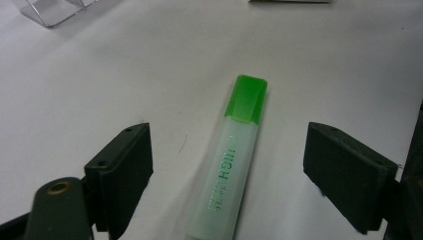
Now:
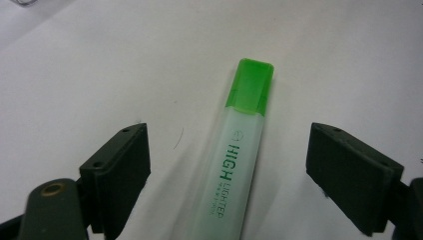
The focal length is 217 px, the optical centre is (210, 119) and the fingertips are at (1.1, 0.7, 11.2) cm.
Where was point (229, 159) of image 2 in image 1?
[226, 161]
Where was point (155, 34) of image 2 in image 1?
[163, 52]
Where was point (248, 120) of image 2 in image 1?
[244, 128]
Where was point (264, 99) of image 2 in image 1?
[259, 110]
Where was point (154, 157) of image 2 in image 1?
[159, 159]
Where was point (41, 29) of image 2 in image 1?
[64, 48]
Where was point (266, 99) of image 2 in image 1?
[260, 110]
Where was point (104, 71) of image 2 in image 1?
[117, 84]
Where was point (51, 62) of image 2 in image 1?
[71, 76]
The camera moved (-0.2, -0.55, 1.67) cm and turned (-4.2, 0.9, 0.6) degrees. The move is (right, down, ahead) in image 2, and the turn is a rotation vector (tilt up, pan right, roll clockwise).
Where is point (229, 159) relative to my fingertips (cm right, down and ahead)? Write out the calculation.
Match in image 1: (226, 161)
Lens distortion: small
Corrected for the turn = (226, 161) rotated by (4.2, -0.9, -0.6) degrees = (223, 145)
Parallax in y = 145 - 159 = -14 px
Pixels from centre = 145 - 119 = 26 px
Depth = (focal length * move down - pixels from centre * move ahead) / parallax = (217 * (-0.55) - 26 * 1.67) / (-14) = (-119.35 - 43.42) / (-14) = -162.77 / (-14) = 11.6 cm
Right of the camera = (x - centre x) * depth / focal length = (229 - 210) * 11.6 / 217 = 1.0 cm
Down from the camera = (y - centre y) * depth / focal length = (159 - 119) * 11.6 / 217 = 2.1 cm
From the fingertips = (right, down, depth) - fingertips = (1.0, 2.1, 11.6) - (1.1, 0.7, 11.2) = (-0.1, 1.4, 0.4) cm
Would closing now pinch that exact spot? maybe
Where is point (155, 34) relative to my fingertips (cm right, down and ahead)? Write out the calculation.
Match in image 1: (163, 52)
Lens distortion: small
Corrected for the turn = (163, 52) rotated by (4.2, -0.9, -0.6) degrees = (157, 34)
Parallax in x = 157 - 155 = 2 px, too small to triangulate
Depth by eye: about 17.2 cm
Right of the camera = (x - centre x) * depth / focal length = (155 - 210) * 17.2 / 217 = -4.4 cm
Down from the camera = (y - centre y) * depth / focal length = (34 - 119) * 17.2 / 217 = -6.7 cm
From the fingertips = (right, down, depth) - fingertips = (-4.4, -6.7, 17.2) - (1.1, 0.7, 11.2) = (-5.5, -7.4, 6.0) cm
Would closing now pinch that exact spot? no
